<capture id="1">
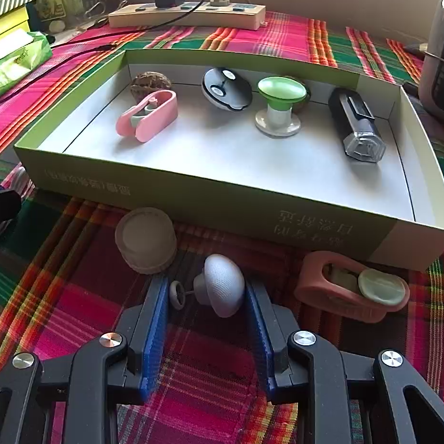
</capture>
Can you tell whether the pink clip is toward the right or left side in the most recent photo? left
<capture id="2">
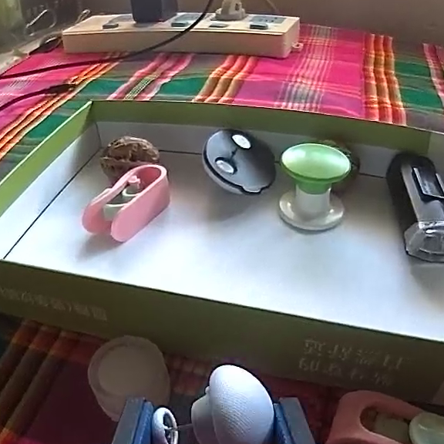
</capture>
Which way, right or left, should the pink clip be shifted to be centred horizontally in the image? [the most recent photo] right
